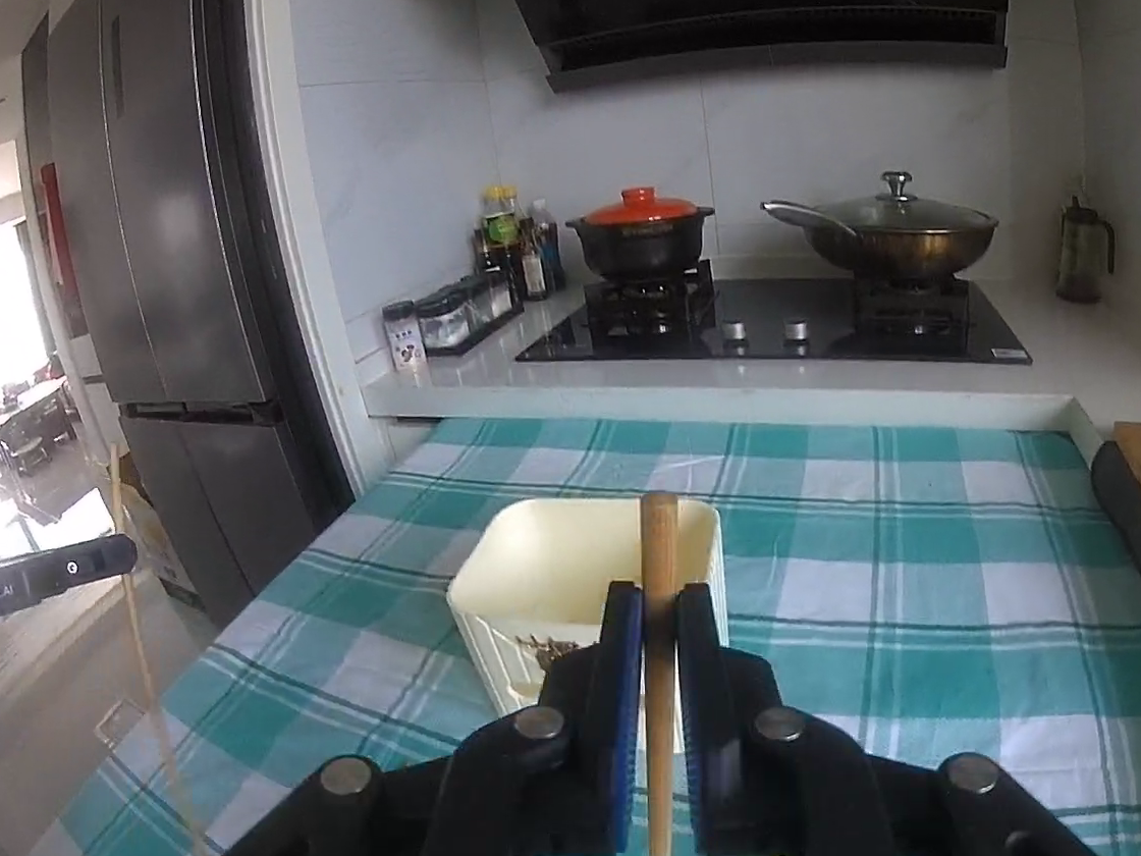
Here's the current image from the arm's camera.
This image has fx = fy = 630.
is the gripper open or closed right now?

closed around a wooden stick

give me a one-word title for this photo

kitchen

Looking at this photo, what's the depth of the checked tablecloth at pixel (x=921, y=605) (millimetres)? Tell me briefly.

Approximately 474 millimetres.

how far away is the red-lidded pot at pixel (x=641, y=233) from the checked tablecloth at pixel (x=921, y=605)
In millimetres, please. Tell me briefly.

Approximately 713 millimetres.

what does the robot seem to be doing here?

it seems to be moving a wooden stick at a cream-coloured container on the table.

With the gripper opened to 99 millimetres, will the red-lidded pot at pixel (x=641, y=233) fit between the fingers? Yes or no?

No.

